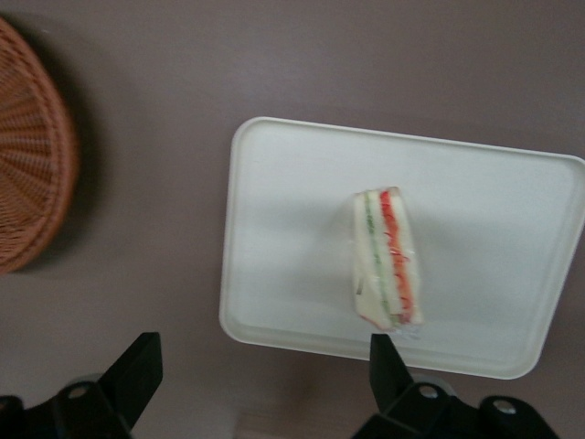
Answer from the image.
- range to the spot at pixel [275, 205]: 0.397 meters
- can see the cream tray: Y
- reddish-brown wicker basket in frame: Y
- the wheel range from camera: No wheel visible
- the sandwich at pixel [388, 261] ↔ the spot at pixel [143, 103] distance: 0.308 meters
